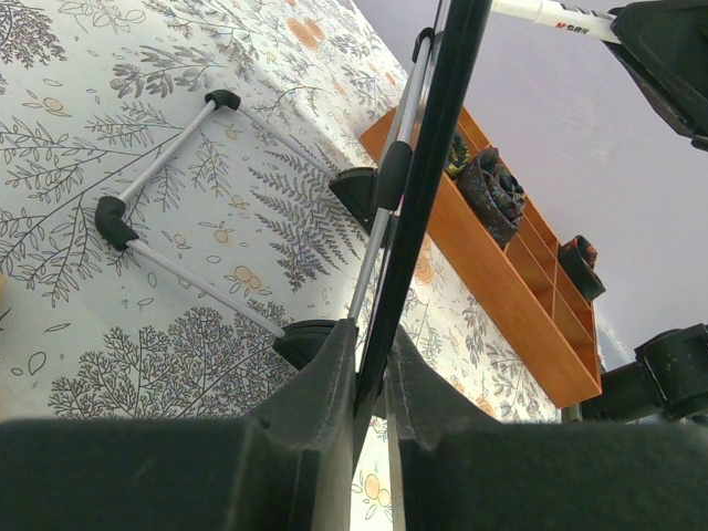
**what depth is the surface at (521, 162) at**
0.768 meters

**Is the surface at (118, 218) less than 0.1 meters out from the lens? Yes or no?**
No

